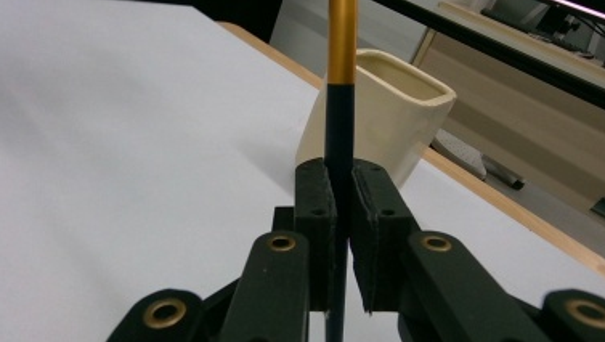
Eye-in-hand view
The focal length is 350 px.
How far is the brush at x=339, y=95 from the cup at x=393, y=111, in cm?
14.4
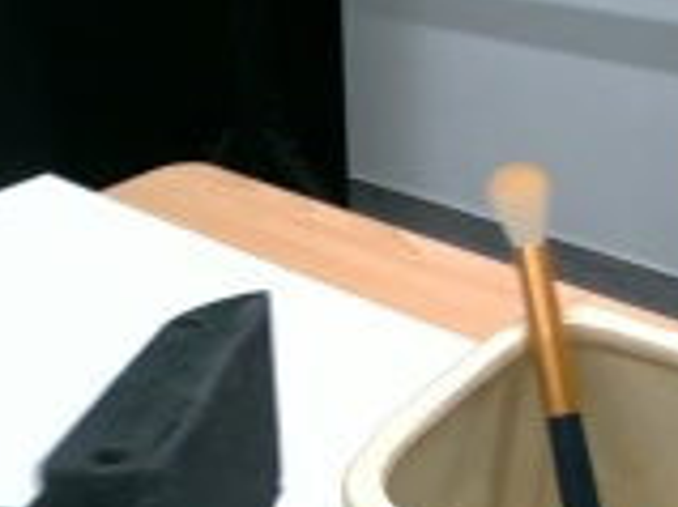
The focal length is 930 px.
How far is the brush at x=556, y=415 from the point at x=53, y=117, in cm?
136.9
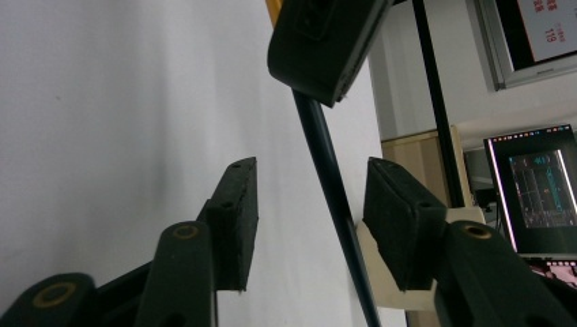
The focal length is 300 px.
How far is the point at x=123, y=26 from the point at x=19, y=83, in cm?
4.4
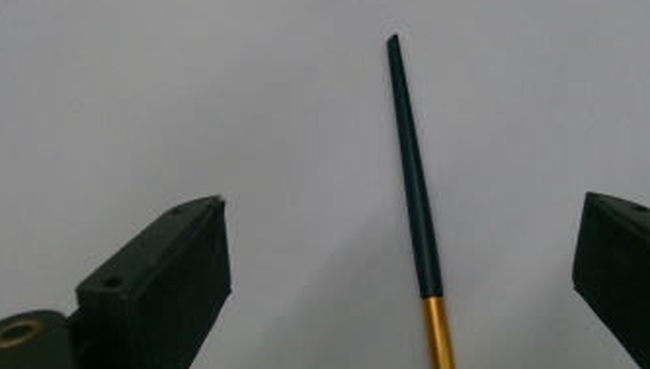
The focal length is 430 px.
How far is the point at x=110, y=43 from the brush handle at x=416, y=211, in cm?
16.5
